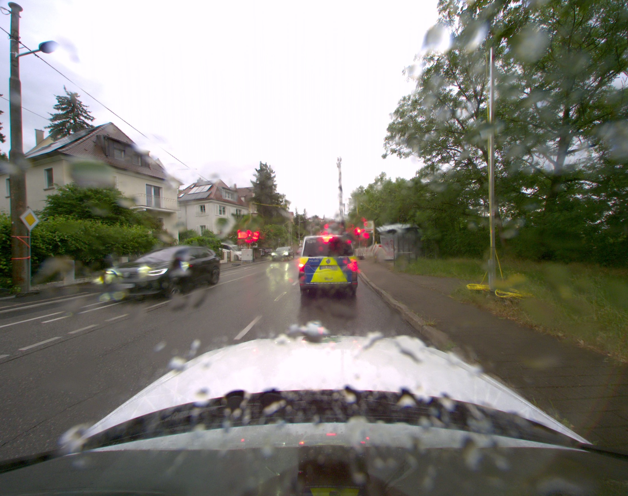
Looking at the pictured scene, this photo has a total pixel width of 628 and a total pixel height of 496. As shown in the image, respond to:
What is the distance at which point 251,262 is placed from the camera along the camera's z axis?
23014mm

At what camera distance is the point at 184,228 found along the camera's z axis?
33340mm

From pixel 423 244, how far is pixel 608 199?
12.7m

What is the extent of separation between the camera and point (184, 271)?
8.14 m

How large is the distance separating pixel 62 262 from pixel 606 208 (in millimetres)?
22474

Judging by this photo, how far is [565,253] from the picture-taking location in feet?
33.6

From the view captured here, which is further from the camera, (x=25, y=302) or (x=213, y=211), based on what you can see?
(x=213, y=211)

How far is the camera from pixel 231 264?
20.7 meters

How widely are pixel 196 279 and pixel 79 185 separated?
1217 centimetres

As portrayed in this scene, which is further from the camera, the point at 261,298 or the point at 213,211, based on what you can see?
the point at 213,211

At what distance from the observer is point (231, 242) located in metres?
29.1

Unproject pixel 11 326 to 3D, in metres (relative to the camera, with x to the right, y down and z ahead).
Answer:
(-6.23, 1.59, 4.76)

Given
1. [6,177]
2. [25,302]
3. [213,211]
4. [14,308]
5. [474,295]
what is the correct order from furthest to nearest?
1. [213,211]
2. [6,177]
3. [25,302]
4. [14,308]
5. [474,295]

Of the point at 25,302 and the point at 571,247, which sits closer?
the point at 25,302

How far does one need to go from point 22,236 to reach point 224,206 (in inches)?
1194

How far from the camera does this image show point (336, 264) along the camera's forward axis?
23.3ft

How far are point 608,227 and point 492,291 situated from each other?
844cm

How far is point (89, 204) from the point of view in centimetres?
1334

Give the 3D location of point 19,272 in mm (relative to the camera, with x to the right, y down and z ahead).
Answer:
(-9785, 849, 7686)

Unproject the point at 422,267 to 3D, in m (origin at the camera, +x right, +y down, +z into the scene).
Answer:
(5.27, 1.05, 11.88)

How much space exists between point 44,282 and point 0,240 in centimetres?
185

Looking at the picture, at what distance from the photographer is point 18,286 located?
7.68 metres

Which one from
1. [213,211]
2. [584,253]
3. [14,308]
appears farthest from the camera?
[213,211]
